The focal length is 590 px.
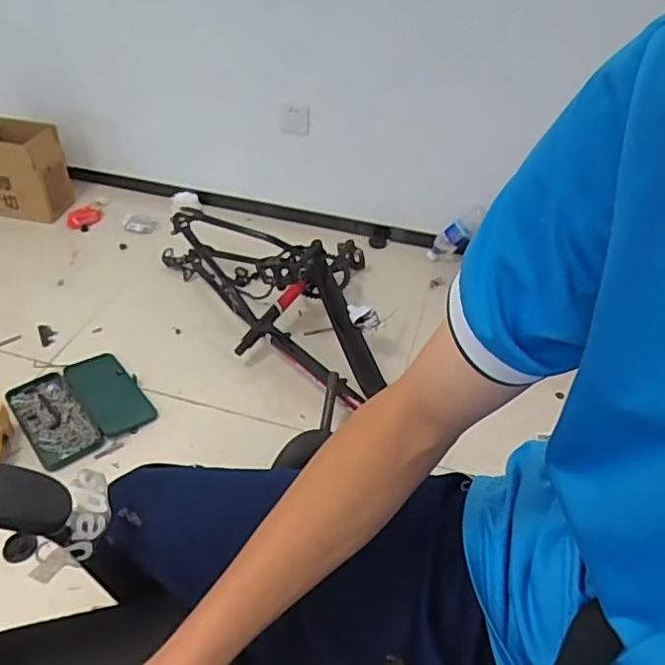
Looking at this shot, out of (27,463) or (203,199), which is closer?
(27,463)

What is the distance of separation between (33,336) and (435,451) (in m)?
1.268

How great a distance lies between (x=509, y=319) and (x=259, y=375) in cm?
115.6

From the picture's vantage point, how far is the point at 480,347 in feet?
1.153

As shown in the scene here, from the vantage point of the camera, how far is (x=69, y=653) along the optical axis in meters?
0.499

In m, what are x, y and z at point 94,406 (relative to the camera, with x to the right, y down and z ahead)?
(-0.502, 0.157, 1.242)

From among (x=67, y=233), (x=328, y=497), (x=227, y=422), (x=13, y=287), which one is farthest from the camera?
(x=67, y=233)

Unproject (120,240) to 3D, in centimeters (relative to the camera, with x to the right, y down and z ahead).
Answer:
(-62.6, -27.2, 173.5)

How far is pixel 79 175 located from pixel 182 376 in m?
0.973

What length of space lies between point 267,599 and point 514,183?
0.306 metres

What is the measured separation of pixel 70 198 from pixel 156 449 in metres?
1.020

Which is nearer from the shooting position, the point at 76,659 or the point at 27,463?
the point at 76,659

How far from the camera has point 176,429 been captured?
1263mm

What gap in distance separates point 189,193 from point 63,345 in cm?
69.1

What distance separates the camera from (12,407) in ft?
4.077

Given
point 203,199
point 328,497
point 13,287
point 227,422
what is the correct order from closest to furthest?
point 328,497
point 227,422
point 13,287
point 203,199

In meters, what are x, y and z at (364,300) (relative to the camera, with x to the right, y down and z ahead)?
(0.086, -0.086, 1.587)

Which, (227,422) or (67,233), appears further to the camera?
(67,233)

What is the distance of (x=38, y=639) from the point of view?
507 mm

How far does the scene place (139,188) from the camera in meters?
1.898

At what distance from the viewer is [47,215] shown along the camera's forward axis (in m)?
1.821

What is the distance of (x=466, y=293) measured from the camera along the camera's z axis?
0.362 metres

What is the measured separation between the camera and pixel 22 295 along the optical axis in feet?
5.018
